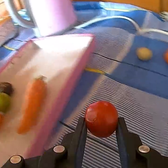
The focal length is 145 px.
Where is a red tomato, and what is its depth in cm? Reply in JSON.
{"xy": [102, 118], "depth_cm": 10.8}
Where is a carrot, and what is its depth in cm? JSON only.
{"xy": [32, 104], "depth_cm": 18.9}
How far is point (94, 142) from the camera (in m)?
0.165
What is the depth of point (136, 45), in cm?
29.6
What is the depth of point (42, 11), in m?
0.339
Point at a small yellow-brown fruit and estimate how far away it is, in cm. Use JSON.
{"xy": [143, 53], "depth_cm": 26.1}
